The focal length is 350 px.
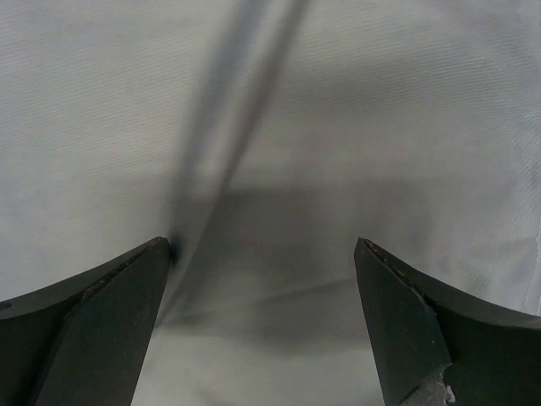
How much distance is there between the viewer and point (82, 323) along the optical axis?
84mm

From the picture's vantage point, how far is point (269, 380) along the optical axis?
0.19 m

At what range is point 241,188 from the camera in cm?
14.9

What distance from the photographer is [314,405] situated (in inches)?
7.65

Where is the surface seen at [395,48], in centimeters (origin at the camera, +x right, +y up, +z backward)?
(4.5, 5.6, -12.6)

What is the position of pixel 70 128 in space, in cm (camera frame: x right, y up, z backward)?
(-8.0, 3.0, -14.1)

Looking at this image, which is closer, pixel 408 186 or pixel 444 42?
pixel 444 42

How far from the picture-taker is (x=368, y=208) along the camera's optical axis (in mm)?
150

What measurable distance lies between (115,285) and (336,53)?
0.11 meters

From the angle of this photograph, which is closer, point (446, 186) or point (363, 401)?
point (446, 186)

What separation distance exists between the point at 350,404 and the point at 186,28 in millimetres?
203

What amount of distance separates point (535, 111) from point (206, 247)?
14.5cm

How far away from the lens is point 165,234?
0.518 ft

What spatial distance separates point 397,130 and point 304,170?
0.131 feet

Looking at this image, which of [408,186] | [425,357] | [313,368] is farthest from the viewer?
[313,368]

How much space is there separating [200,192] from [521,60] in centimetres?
13.3

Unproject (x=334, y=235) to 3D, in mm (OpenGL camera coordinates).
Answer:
(29, -14, -155)

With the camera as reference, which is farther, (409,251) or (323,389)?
(323,389)

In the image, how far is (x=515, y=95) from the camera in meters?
0.13

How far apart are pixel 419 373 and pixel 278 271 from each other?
0.09 meters

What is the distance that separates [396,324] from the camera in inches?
3.96

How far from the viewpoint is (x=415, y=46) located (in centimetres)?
12.6

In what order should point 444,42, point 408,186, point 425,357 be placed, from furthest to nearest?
point 408,186
point 444,42
point 425,357
